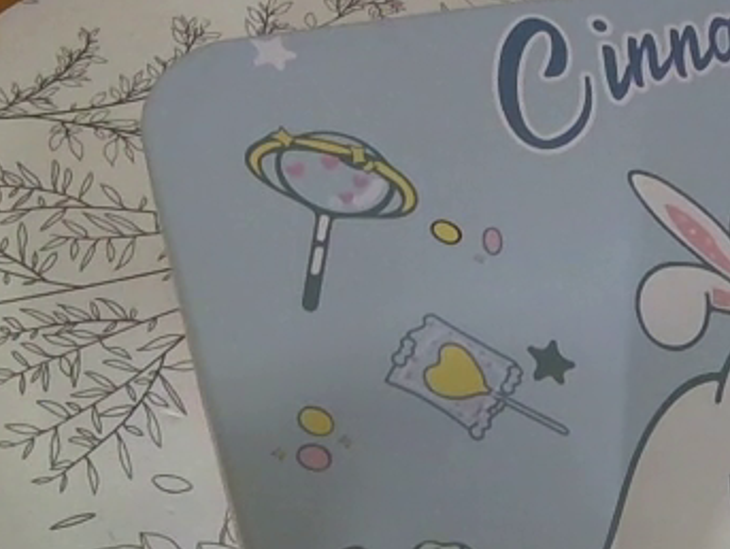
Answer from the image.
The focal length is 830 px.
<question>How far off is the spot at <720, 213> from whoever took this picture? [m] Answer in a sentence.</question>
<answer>The spot at <720, 213> sits about 0.119 meters away.</answer>
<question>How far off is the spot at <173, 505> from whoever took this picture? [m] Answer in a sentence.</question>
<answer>The spot at <173, 505> sits about 0.162 meters away.</answer>
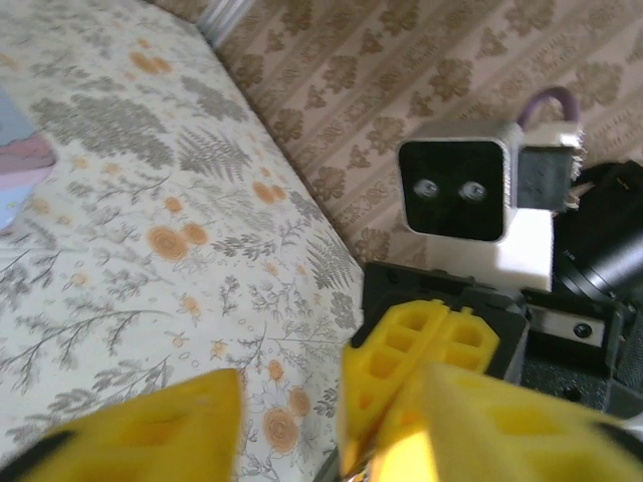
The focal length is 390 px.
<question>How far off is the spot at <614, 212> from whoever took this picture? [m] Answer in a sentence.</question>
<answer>The spot at <614, 212> sits about 0.186 meters away.</answer>
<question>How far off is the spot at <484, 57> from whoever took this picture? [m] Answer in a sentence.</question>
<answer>The spot at <484, 57> sits about 0.595 meters away.</answer>
